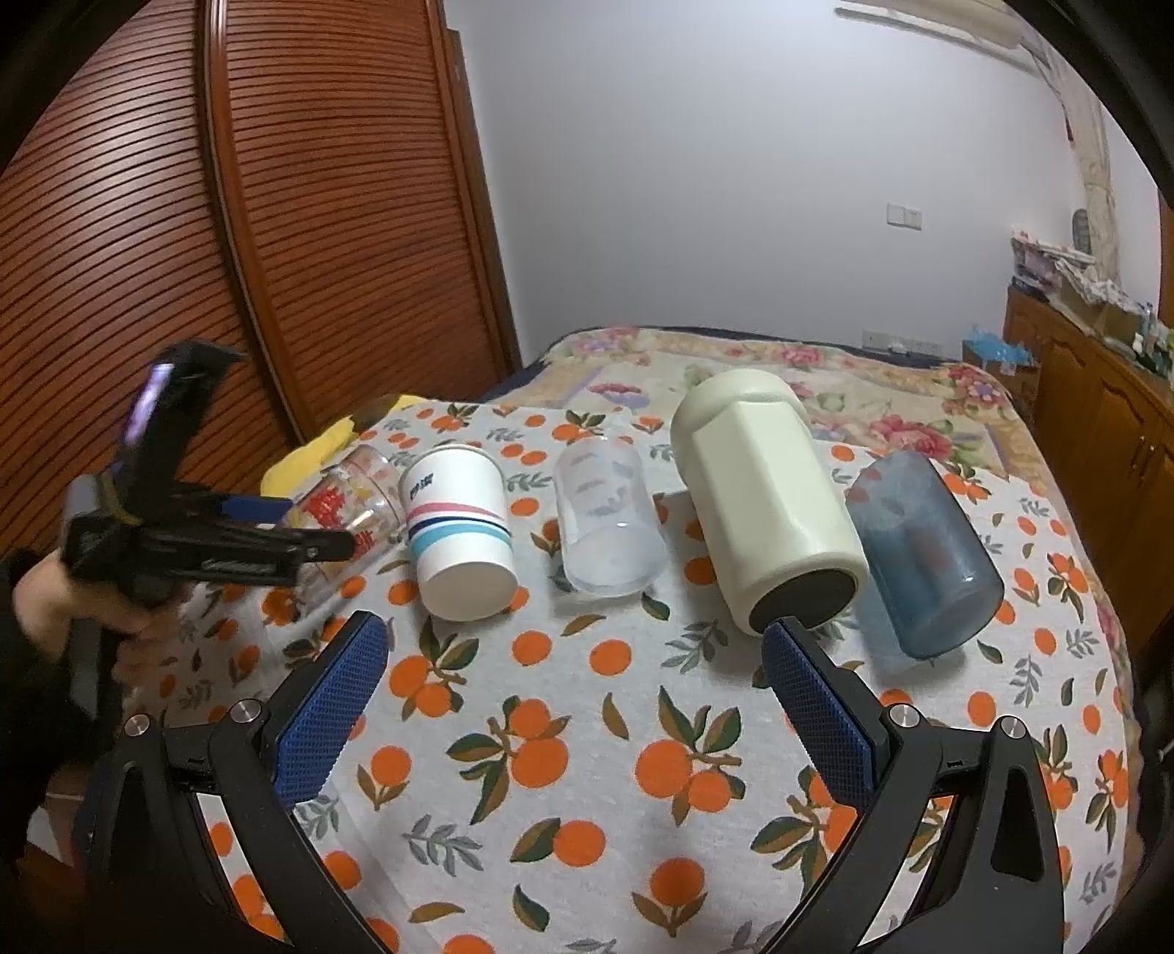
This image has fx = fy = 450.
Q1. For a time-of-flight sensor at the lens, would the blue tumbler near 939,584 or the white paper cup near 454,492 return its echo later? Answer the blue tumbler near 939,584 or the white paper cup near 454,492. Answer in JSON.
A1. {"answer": "the white paper cup"}

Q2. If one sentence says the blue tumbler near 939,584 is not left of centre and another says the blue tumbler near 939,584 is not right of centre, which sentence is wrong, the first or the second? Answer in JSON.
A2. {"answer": "the second"}

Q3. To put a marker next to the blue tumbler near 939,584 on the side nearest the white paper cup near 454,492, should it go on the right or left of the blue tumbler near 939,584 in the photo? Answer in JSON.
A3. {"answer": "left"}

